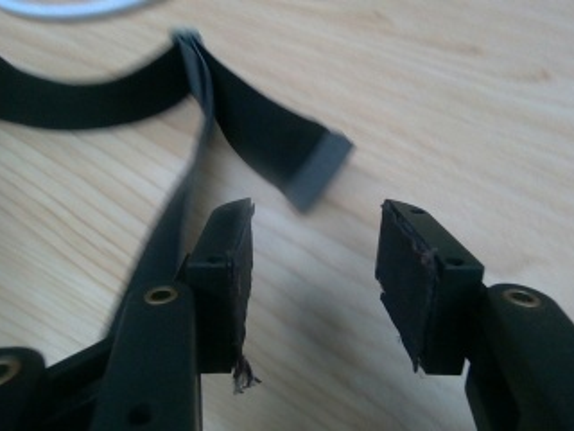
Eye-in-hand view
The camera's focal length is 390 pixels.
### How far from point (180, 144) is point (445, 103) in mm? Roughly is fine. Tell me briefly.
Straight line: 115 mm.

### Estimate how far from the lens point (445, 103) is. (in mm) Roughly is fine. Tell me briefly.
Somewhere near 172 mm.

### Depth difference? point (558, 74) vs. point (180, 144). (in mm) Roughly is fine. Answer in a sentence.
Point (558, 74) is farther by 24 mm.

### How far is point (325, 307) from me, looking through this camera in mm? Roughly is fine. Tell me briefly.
Maybe 129 mm.

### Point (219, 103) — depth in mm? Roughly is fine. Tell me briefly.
146 mm from the camera.

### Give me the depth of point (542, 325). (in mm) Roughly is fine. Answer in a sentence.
Point (542, 325) sits about 62 mm away.

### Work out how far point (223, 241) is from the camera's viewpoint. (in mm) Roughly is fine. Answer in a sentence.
The depth is 79 mm.

